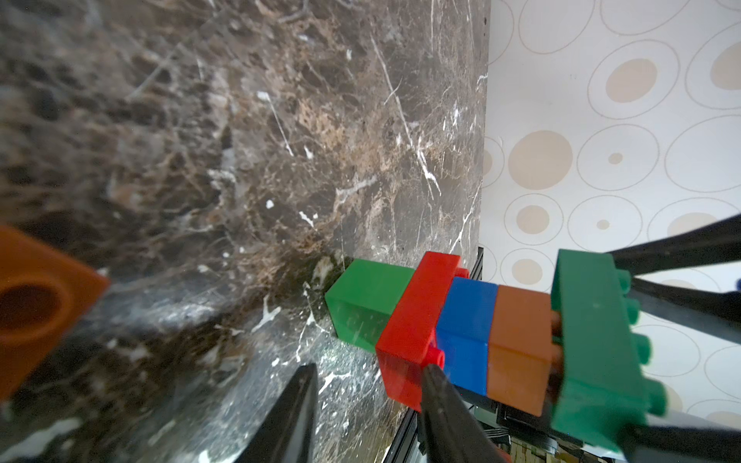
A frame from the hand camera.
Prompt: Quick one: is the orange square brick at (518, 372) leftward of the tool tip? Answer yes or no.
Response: no

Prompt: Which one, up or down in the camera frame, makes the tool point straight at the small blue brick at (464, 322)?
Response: up

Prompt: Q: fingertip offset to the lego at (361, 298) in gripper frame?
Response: left: 0.003 m, up: 0.003 m, forward: 0.038 m

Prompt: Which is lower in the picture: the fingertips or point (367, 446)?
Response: point (367, 446)

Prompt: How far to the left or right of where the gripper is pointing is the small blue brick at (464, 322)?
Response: right: 0.038 m

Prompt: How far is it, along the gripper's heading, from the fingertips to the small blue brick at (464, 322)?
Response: about 0.014 m

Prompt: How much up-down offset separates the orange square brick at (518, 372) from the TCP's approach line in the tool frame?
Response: up: 0.005 m

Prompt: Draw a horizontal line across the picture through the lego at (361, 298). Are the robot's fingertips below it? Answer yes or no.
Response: yes

